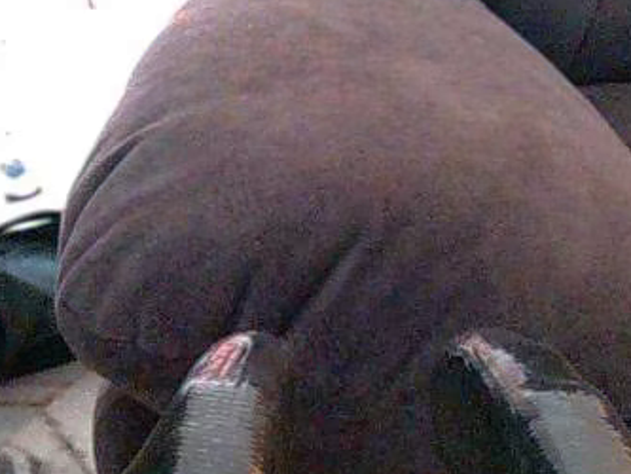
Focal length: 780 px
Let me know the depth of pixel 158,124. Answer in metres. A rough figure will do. 0.27 metres
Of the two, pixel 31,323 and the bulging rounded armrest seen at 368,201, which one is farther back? pixel 31,323
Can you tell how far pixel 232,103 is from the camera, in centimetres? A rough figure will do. 27 centimetres
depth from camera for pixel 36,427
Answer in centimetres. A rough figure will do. 92 centimetres
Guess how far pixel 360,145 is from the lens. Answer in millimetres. 250 millimetres
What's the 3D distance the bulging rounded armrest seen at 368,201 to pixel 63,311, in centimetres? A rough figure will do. 11 centimetres
